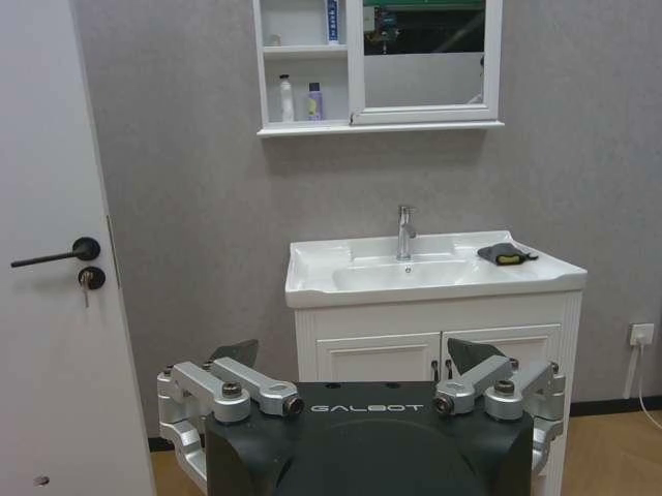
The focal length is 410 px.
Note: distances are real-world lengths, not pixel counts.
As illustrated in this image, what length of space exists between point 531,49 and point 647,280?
39.23 inches

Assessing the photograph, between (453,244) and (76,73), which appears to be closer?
(76,73)

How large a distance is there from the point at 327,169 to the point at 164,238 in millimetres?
610

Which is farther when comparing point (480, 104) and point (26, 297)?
point (480, 104)

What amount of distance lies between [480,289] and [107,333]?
0.89 meters

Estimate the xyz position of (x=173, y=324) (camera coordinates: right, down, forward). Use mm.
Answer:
(-583, 263, 1479)

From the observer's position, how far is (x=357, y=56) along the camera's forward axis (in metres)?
1.22

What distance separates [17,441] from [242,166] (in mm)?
950

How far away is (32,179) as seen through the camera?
827 millimetres

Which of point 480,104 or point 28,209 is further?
point 480,104

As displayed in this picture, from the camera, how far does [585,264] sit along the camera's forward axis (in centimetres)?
153.6

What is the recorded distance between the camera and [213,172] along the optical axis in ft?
4.48

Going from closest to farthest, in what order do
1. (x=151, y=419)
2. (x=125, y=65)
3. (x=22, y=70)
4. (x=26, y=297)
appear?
1. (x=22, y=70)
2. (x=26, y=297)
3. (x=125, y=65)
4. (x=151, y=419)

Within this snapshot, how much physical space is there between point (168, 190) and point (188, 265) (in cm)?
26.6

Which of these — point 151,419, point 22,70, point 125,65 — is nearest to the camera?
point 22,70

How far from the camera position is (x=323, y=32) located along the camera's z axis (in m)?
1.27

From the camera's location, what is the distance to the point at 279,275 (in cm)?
146.3

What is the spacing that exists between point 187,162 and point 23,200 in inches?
22.78

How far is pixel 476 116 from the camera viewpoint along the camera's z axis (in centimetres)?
127.9

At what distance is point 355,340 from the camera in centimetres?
104.5

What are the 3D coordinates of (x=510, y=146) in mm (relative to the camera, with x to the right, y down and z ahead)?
(622, -375, 1418)

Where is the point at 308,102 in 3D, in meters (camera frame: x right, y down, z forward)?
(-0.077, -0.478, 1.290)

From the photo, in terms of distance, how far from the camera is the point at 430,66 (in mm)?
1269
